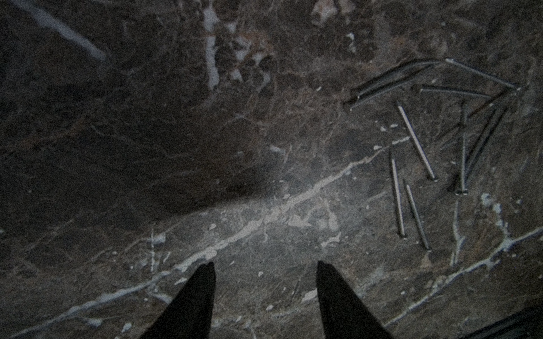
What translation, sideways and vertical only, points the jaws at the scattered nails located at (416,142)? Right by 0.115 m / up by 0.037 m
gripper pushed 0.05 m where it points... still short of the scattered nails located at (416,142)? Yes
